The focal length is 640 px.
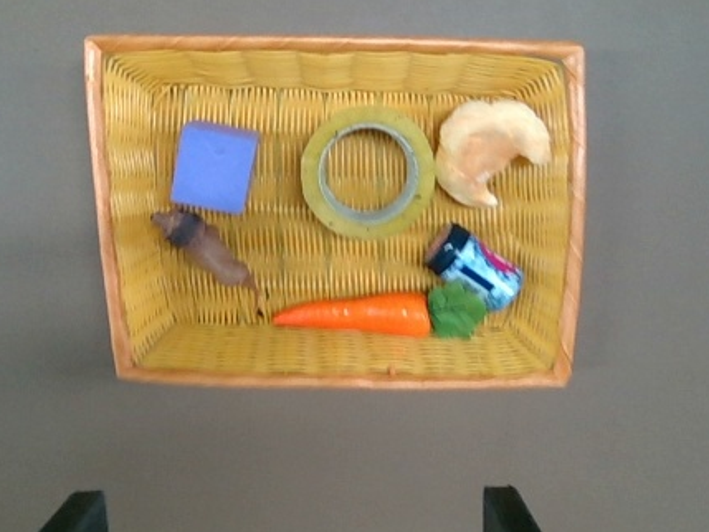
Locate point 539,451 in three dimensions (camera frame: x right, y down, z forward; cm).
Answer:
(18.2, 18.3, 63.3)

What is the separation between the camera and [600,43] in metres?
0.56

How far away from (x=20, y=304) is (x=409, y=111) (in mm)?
403

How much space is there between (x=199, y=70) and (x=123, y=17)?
9.5 centimetres

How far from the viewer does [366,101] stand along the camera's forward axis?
1.847 ft

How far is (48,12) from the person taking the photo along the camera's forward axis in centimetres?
54.6

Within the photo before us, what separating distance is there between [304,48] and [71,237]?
0.914 ft

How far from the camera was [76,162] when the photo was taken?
1.872ft

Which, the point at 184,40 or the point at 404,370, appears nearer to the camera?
the point at 184,40

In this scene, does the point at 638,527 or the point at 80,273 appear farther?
the point at 638,527

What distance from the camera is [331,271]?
0.59m

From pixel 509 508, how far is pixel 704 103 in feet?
1.83

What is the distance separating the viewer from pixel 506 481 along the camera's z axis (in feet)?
2.10

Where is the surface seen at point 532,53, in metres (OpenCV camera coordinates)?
(0.140, -0.167, 0.505)

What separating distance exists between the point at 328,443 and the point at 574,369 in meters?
0.25

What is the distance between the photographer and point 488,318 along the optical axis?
59.6cm

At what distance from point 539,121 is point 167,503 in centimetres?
50.2

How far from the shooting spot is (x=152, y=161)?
1.832ft

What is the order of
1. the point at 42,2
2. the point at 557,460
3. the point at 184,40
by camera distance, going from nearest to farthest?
1. the point at 184,40
2. the point at 42,2
3. the point at 557,460

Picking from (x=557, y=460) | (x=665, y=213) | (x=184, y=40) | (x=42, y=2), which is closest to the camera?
(x=184, y=40)

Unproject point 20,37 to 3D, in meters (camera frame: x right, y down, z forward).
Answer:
(-0.293, -0.201, 0.549)

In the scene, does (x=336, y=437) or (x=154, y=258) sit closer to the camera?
(x=154, y=258)

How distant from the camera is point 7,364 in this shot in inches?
23.72
